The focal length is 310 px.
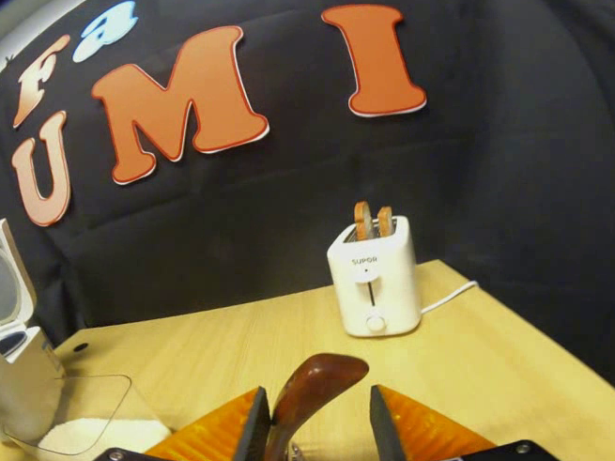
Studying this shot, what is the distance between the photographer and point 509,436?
174mm

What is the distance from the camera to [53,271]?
655 mm

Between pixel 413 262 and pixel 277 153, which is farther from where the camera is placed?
pixel 277 153

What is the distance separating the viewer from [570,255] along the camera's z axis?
0.427m

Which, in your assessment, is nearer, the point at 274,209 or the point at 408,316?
the point at 408,316

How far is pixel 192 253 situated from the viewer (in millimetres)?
612

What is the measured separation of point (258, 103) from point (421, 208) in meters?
0.386

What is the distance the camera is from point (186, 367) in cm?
44.2

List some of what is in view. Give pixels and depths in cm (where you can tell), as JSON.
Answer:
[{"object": "dark wooden spoon", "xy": [310, 383]}, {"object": "white toaster", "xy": [374, 275], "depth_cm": 38.4}, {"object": "wooden table", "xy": [507, 364], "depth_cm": 27.4}]

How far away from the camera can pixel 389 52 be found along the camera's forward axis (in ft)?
1.544

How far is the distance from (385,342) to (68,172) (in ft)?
2.615

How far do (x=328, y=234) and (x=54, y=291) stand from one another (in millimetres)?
854

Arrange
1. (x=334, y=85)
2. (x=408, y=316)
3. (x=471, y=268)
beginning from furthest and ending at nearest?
1. (x=471, y=268)
2. (x=334, y=85)
3. (x=408, y=316)

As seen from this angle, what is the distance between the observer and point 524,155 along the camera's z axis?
0.458m

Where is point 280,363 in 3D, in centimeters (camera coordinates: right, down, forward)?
(-4.1, 22.2, 40.6)

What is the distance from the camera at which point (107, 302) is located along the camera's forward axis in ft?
2.194

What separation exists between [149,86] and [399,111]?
1.631ft

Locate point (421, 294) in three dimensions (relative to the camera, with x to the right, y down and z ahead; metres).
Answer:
(0.207, 0.128, 0.510)
